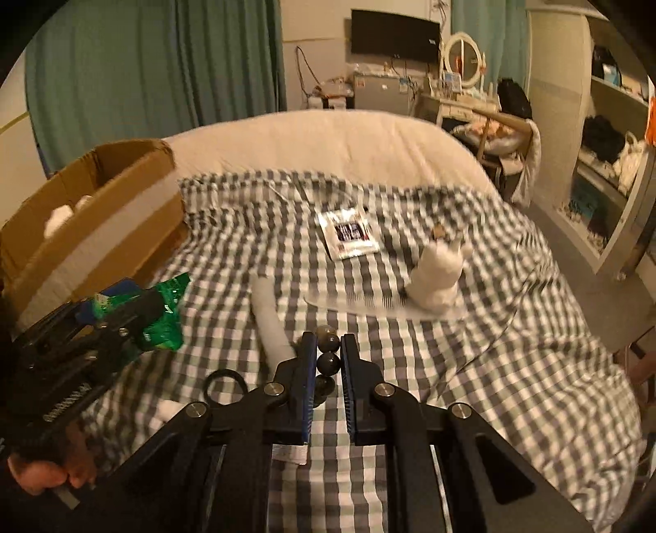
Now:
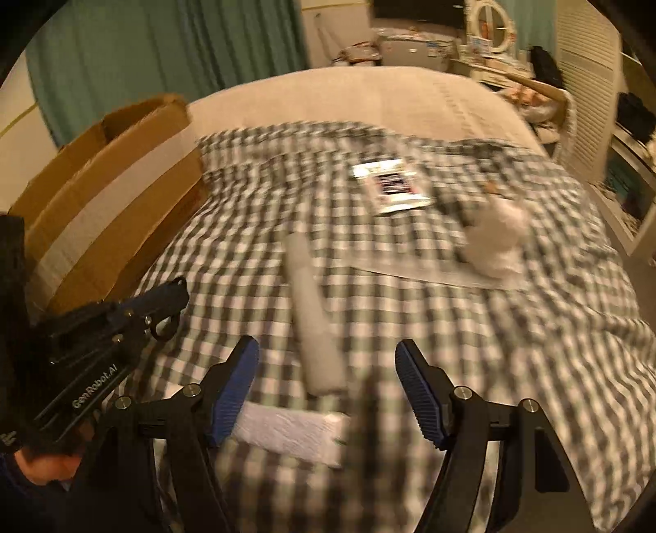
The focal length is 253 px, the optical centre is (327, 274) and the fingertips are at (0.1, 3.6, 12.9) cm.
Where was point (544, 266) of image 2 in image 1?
[483, 298]
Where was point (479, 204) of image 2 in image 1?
[423, 248]
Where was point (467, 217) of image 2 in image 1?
[413, 259]
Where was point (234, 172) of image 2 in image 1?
[212, 215]
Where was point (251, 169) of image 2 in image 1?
[227, 214]
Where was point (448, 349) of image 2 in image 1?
[391, 371]
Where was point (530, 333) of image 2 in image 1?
[466, 355]
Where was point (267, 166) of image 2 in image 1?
[242, 212]
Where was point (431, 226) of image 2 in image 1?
[381, 268]
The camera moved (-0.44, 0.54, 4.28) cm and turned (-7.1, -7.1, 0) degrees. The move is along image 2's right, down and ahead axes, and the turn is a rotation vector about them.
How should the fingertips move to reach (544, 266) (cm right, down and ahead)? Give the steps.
In image 1: (483, 298)
Lens distortion: too large to triangulate
Depth by eye ≈ 16.7 cm
Right of the camera ≈ 19.7 cm
Down from the camera ≈ -0.8 cm
From the fingertips = (right, down, depth) − fingertips = (19.7, -0.8, 16.7) − (0.1, 3.6, 12.9) = (19.6, -4.4, 3.8) cm
Between the fingers? no
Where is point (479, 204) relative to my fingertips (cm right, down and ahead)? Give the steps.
In image 1: (423, 248)
Lens distortion: too large to triangulate
Depth by eye ≈ 20.9 cm
Right of the camera ≈ 14.8 cm
Down from the camera ≈ -6.9 cm
From the fingertips = (right, down, depth) − fingertips = (14.8, -6.9, 20.9) − (0.1, 3.6, 12.9) = (14.7, -10.5, 8.0) cm
Between the fingers? no
